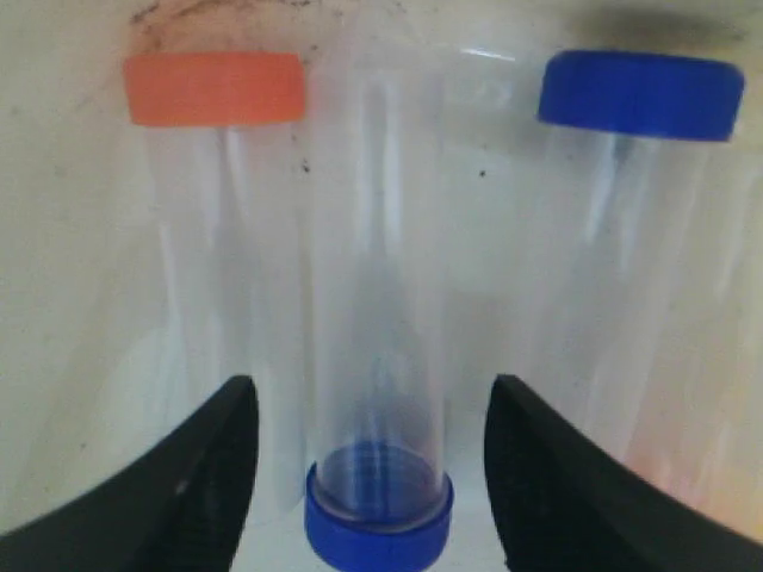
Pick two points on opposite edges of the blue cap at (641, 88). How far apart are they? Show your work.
Actual size ≈ 1.3 cm
Endpoints: (638, 135), (645, 53)
Apparent size = sqrt((645 - 638)^2 + (135 - 53)^2) = 82 px
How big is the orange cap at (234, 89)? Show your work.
Actual size ≈ 3.4 cm
Endpoints: (126, 89), (304, 89)
Apparent size = 304 - 126 = 178 px
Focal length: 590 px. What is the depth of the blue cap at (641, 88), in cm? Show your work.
Distance = focal length * actual size / apparent size = 590 * 1.3 / 82 = 9.4 cm
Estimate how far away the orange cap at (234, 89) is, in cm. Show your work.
Distance = focal length * actual size / apparent size = 590 * 3.4 / 178 = 11.3 cm
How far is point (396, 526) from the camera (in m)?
0.125
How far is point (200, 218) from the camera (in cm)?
13.8
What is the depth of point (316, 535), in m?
0.130
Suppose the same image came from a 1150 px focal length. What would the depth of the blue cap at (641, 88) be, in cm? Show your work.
Distance = focal length * actual size / apparent size = 1150 * 1.3 / 82 = 18.2 cm
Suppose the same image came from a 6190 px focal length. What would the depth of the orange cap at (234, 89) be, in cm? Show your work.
Distance = focal length * actual size / apparent size = 6190 * 3.4 / 178 = 118.2 cm
